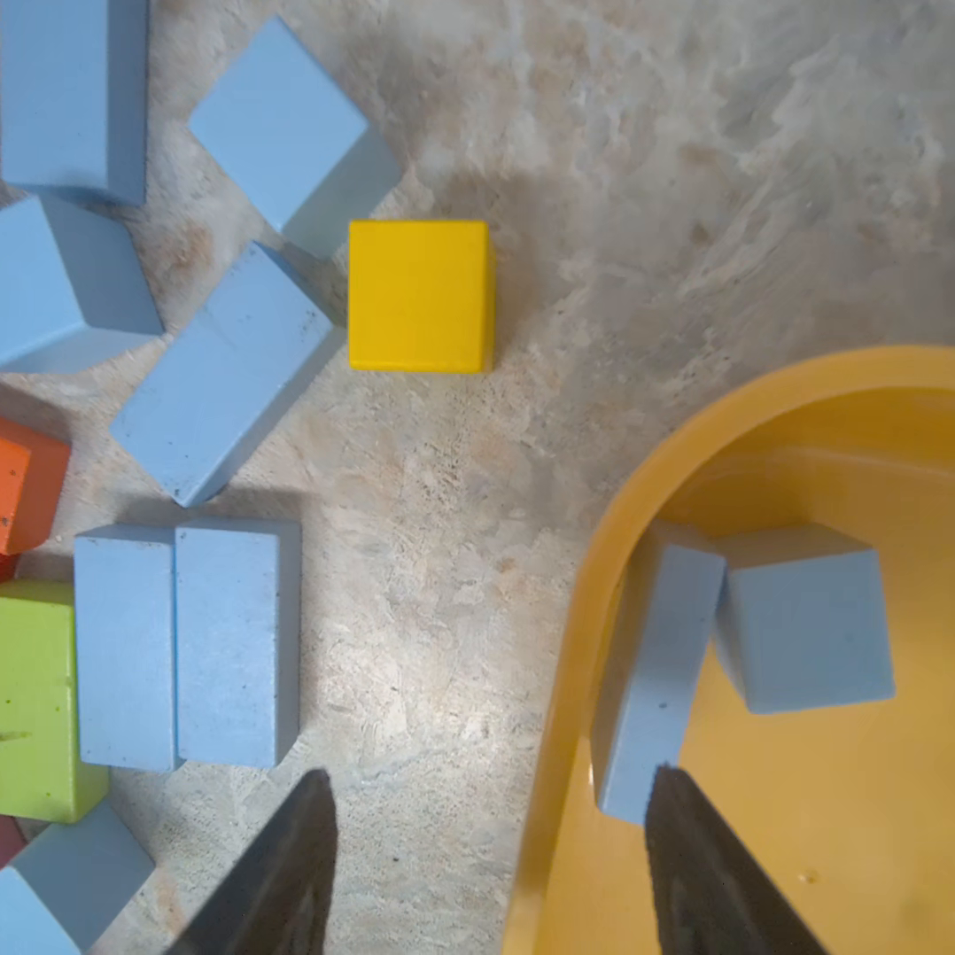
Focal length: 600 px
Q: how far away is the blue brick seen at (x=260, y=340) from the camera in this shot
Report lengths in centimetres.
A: Looks like 15.0 centimetres.
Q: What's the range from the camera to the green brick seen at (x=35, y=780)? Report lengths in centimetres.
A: I'd estimate 16.9 centimetres.
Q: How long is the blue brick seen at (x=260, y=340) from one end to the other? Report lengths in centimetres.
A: Estimated 6.1 centimetres.
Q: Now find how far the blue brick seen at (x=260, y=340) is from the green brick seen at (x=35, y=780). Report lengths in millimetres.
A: About 135 millimetres.
